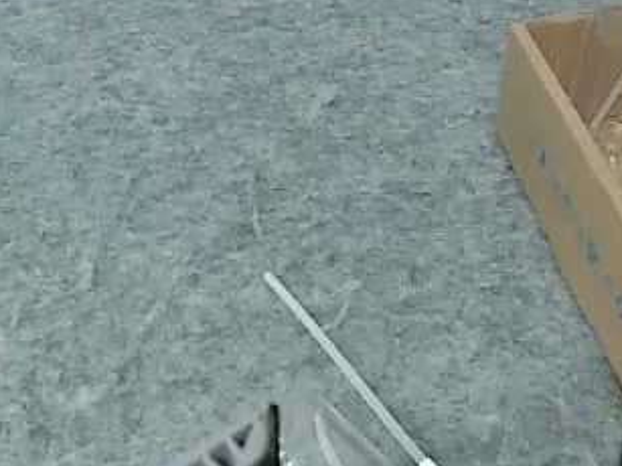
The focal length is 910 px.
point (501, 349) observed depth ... 31.9 cm.
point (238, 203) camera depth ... 36.8 cm.
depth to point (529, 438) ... 29.5 cm.
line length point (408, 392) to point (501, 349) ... 3.9 cm.
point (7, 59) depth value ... 42.6 cm.
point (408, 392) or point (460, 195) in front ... Point (408, 392).
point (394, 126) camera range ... 39.4 cm.
